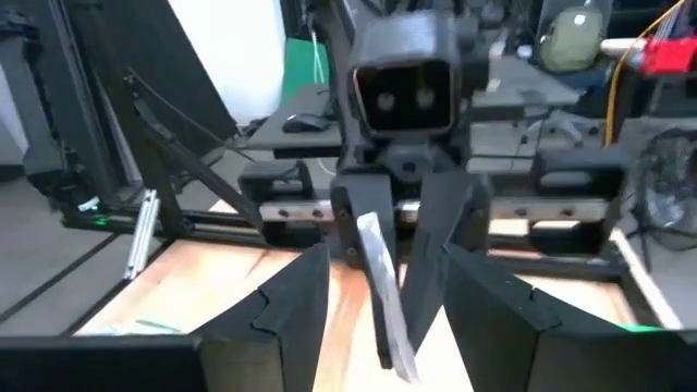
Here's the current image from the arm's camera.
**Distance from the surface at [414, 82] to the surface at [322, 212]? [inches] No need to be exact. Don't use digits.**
Three inches.

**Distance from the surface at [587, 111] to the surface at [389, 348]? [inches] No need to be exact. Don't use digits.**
One hundred thirty-eight inches.

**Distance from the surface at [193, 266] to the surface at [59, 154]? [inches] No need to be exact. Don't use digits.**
Fifteen inches.

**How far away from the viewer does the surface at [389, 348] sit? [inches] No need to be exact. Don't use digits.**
Five inches.

